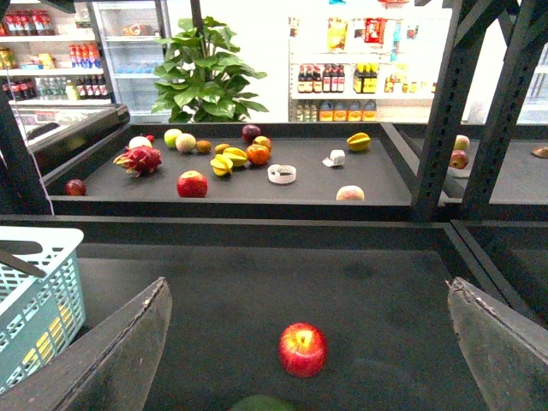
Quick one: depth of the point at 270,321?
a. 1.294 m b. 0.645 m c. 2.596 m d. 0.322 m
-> b. 0.645 m
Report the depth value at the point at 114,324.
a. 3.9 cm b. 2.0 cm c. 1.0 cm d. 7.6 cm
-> d. 7.6 cm
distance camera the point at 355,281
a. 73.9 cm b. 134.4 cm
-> a. 73.9 cm
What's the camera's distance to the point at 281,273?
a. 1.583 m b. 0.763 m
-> b. 0.763 m
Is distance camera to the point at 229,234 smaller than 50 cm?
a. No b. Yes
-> a. No
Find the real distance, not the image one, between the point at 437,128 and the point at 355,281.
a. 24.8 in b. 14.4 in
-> b. 14.4 in
